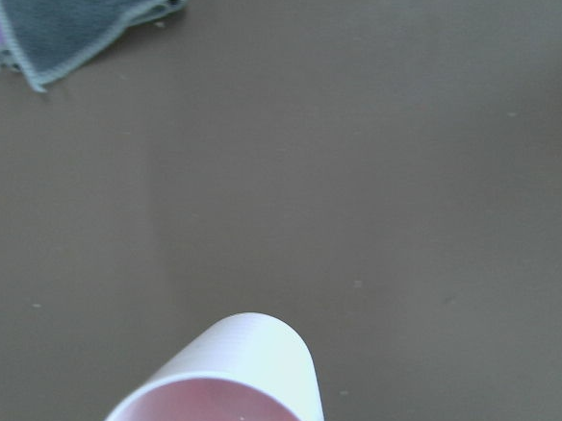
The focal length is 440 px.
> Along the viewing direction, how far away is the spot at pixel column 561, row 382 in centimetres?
22.5 centimeters
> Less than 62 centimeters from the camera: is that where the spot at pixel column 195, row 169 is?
yes
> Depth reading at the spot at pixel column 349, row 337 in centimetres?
24.2 centimeters
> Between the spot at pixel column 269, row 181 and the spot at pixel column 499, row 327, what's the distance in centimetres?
14.3 centimeters
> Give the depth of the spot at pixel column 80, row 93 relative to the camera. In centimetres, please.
26.1 centimeters
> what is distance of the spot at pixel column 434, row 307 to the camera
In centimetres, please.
23.4 centimeters
